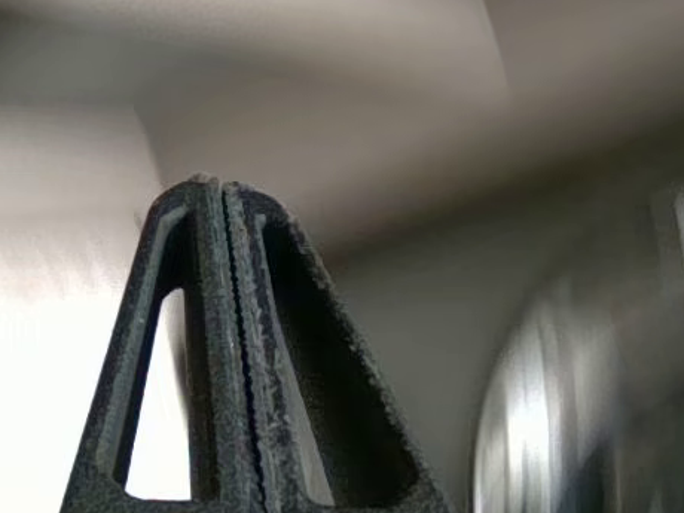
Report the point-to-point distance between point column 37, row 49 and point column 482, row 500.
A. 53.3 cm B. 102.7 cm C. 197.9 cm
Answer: A
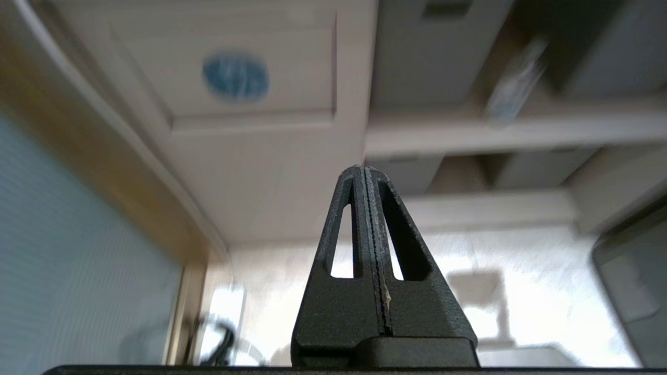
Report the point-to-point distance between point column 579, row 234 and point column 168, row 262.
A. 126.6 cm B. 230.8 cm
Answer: A
